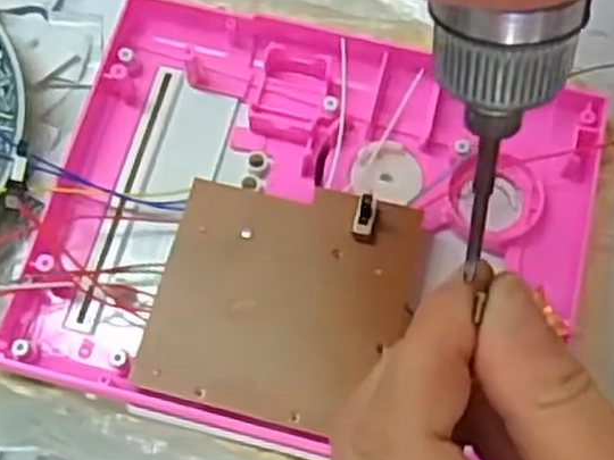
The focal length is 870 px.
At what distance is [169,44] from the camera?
296 millimetres

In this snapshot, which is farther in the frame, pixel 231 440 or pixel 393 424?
pixel 231 440

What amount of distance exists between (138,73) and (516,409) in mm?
181

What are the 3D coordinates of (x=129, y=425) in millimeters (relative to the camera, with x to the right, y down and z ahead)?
(-52, 57, 250)

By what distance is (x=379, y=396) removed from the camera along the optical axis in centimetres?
17.2

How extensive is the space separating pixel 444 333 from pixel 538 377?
0.020 m

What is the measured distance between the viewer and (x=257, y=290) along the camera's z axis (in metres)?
0.262

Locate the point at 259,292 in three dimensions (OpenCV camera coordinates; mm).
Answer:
(-14, 19, 261)

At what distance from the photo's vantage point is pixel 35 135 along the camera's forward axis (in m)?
0.320

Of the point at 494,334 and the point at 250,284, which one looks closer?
the point at 494,334

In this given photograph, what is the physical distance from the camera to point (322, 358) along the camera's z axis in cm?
25.3

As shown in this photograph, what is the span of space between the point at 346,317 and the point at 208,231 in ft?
0.165

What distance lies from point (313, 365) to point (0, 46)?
0.537 feet

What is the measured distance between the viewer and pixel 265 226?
26.9cm

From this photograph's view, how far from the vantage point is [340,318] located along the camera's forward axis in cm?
25.8

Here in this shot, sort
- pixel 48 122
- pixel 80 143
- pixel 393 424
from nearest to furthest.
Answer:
1. pixel 393 424
2. pixel 80 143
3. pixel 48 122

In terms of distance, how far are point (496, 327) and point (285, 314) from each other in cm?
9.9

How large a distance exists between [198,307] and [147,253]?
30mm

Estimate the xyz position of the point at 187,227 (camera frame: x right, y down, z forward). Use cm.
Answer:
(-3.7, -0.1, 26.9)

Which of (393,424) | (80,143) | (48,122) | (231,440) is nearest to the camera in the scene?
(393,424)

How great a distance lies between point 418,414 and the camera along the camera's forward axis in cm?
16.5

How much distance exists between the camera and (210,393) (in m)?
0.249

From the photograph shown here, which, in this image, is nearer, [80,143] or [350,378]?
[350,378]
